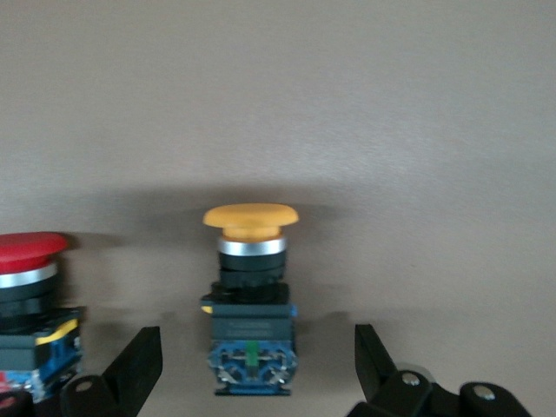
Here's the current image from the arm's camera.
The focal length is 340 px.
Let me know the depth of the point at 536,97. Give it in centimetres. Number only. 15.7
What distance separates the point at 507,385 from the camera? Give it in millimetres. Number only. 167
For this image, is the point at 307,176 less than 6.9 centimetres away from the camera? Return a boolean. False
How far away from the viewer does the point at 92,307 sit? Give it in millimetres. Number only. 166
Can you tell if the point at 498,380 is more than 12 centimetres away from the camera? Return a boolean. True
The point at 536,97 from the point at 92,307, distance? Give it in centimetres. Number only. 23.7
